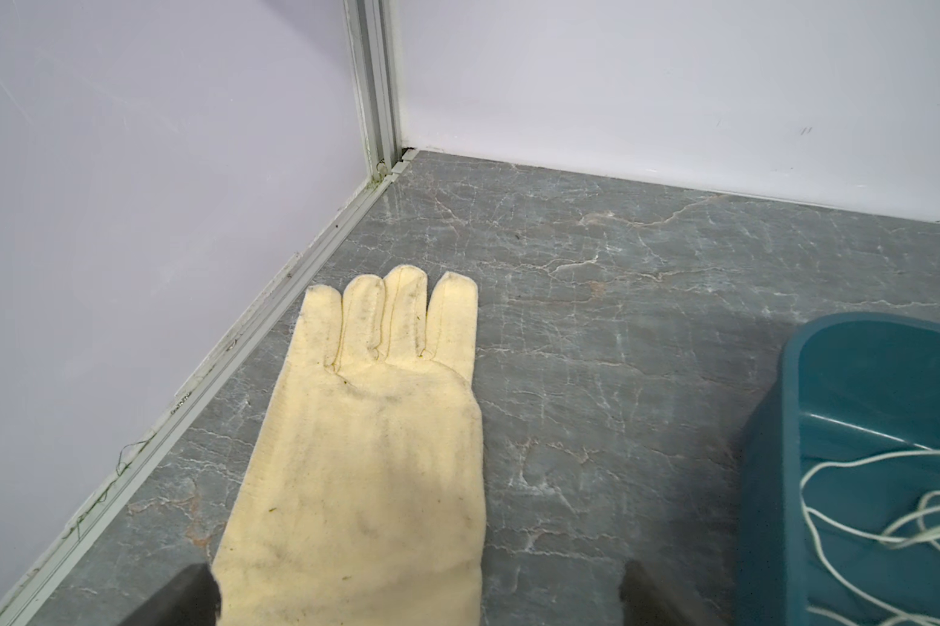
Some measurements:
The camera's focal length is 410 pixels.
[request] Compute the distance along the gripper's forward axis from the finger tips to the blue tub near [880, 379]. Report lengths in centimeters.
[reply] 11.0
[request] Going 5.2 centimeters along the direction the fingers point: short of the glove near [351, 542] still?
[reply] Yes
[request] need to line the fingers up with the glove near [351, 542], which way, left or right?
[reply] left
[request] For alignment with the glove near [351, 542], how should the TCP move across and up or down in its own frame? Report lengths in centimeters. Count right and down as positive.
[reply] (-2.8, 8.4)
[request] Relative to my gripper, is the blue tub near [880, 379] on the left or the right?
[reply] right
